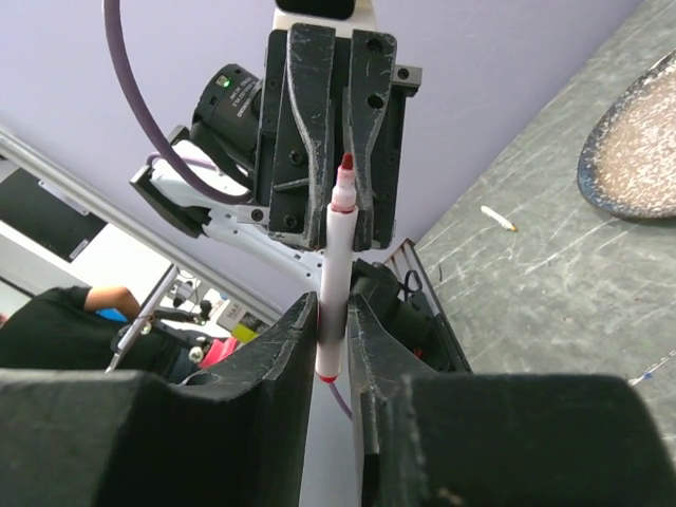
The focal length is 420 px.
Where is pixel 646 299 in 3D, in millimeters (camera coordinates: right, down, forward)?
(257, 41, 350)

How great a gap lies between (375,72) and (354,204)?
0.09 m

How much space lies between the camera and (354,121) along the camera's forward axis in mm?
163

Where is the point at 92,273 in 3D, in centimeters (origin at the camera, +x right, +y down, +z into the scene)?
(-172.6, 14.9, 279.5)

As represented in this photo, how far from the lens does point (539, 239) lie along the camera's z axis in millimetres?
516

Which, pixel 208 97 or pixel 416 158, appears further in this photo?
pixel 416 158

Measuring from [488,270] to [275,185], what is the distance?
441 mm

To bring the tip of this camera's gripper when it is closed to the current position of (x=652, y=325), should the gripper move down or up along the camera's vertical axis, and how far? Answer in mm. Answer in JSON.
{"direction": "down", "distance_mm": 42}

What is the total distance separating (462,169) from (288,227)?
2.193 feet

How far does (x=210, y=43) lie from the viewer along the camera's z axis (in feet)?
2.26

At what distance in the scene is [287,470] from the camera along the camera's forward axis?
0.260ft

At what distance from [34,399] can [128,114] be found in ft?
2.67

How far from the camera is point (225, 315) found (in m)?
1.18

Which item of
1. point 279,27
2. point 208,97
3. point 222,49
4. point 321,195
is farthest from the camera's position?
point 222,49

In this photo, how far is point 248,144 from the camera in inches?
10.56

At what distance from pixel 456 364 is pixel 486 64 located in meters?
0.53

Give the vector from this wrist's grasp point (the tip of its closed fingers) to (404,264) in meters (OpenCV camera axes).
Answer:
(0.116, 0.007, 0.648)

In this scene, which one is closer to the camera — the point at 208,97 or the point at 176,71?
the point at 208,97

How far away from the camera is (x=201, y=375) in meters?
0.07

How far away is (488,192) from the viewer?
696 mm

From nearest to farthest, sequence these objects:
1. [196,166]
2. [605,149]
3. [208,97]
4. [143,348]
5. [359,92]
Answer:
[359,92] < [208,97] < [196,166] < [605,149] < [143,348]

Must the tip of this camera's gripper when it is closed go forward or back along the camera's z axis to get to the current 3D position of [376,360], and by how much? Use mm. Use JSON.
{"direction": "back", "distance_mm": 64}

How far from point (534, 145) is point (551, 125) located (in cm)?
4.0

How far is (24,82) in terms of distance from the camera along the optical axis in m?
0.70

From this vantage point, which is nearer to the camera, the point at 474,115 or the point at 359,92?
the point at 359,92

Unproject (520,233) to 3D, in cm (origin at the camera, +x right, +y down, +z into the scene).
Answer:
(23.4, -2.3, 55.6)

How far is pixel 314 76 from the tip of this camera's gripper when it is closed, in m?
0.10
